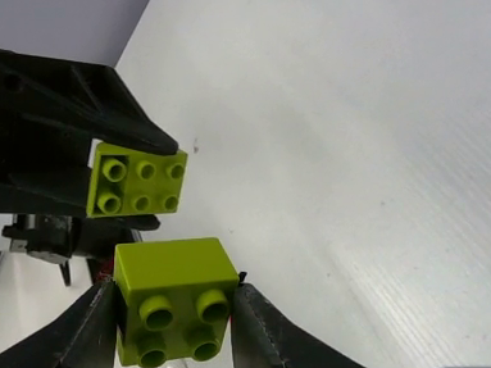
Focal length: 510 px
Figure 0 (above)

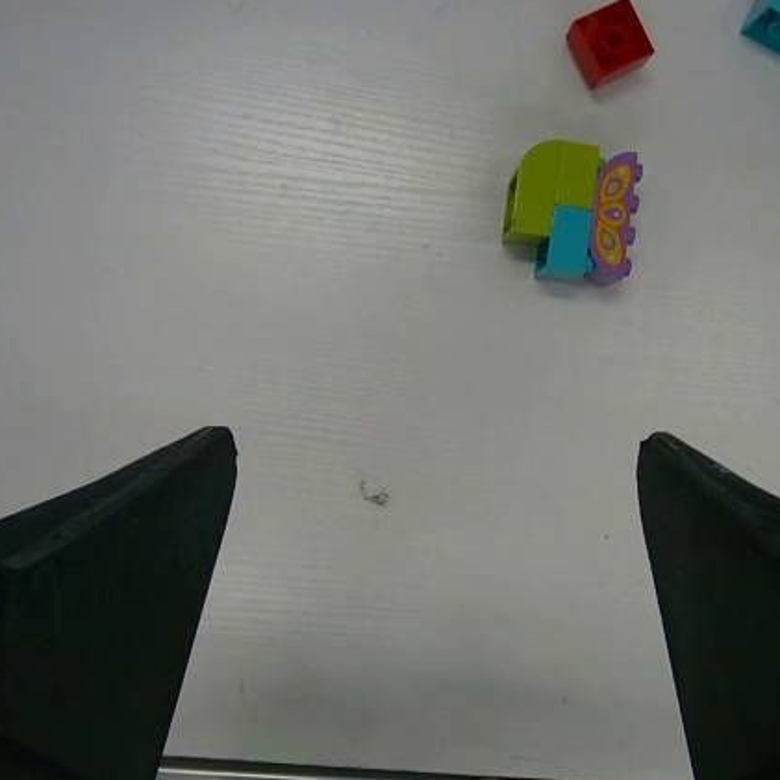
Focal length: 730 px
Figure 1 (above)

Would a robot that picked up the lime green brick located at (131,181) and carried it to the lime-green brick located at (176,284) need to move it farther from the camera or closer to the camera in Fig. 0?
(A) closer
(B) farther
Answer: (A)
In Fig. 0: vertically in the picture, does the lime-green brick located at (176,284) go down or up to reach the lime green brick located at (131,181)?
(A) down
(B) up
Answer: (B)
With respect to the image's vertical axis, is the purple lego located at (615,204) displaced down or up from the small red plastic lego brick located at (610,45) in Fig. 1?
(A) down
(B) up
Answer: (A)
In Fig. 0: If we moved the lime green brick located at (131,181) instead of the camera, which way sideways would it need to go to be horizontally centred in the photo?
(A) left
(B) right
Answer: (B)
